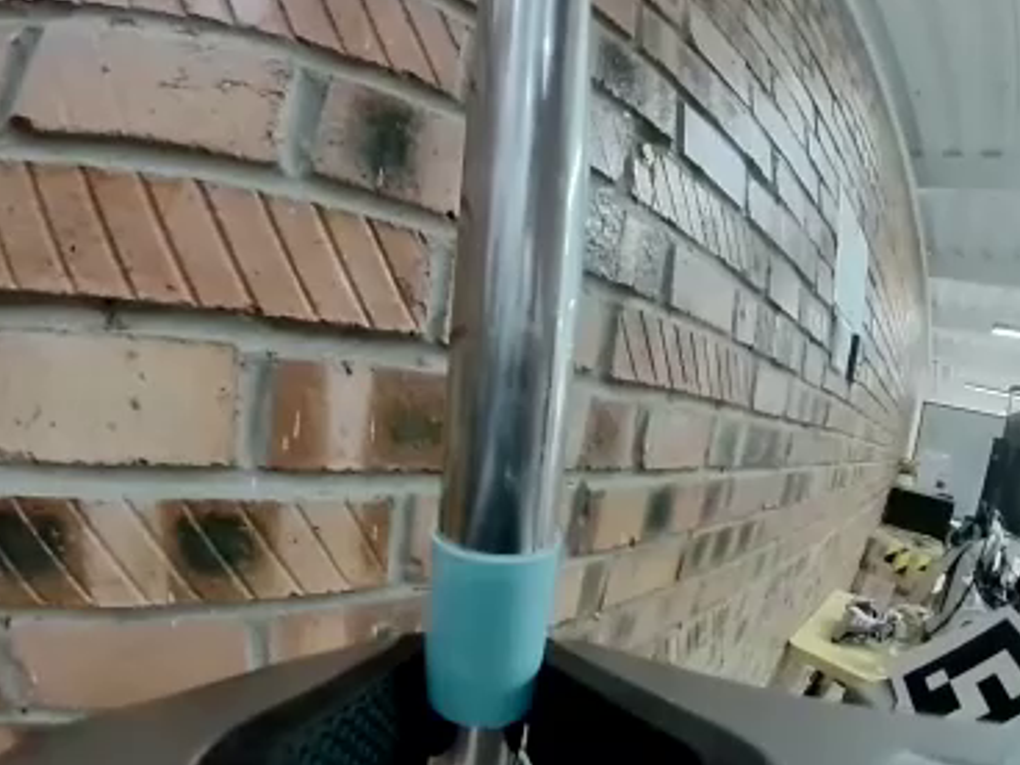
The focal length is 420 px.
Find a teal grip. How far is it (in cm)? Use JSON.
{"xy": [486, 600], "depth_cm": 7.3}
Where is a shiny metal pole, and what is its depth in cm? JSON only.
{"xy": [516, 270], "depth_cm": 6.4}
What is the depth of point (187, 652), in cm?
16.0
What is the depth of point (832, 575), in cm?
105.1
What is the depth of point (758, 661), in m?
0.713
